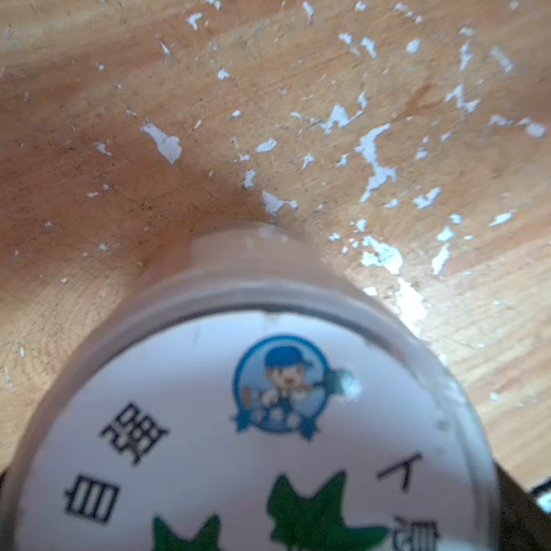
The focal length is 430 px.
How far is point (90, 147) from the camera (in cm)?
17.5
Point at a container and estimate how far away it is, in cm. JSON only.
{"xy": [250, 488], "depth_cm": 7.0}
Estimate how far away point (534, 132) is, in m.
0.21
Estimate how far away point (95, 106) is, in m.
0.17
